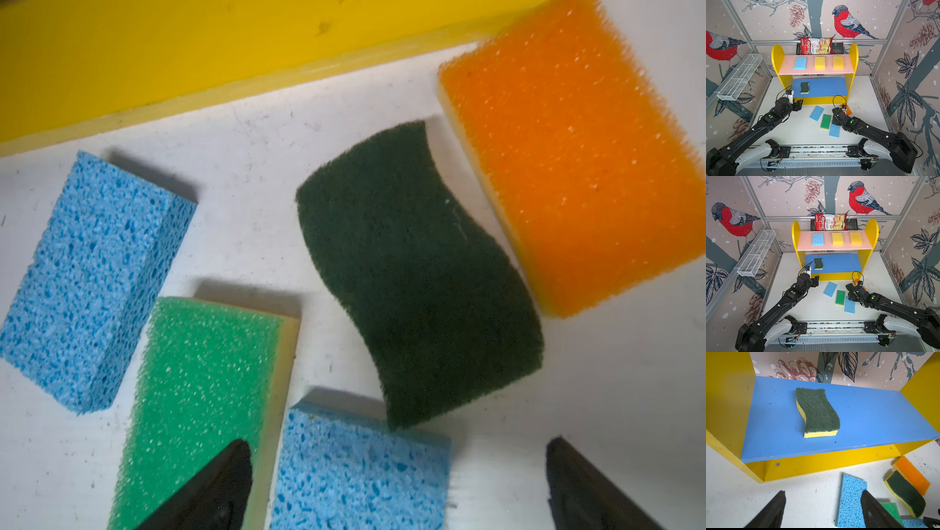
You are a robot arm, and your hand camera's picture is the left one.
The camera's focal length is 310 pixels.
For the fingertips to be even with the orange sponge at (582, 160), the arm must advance 65 mm.
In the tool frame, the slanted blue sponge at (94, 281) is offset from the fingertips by 166 mm left, 7 mm up and 91 mm forward.
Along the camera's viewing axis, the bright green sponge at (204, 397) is 144 mm out.
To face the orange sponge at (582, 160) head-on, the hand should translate 73 mm right and 69 mm up.
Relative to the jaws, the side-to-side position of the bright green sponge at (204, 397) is 88 mm left.
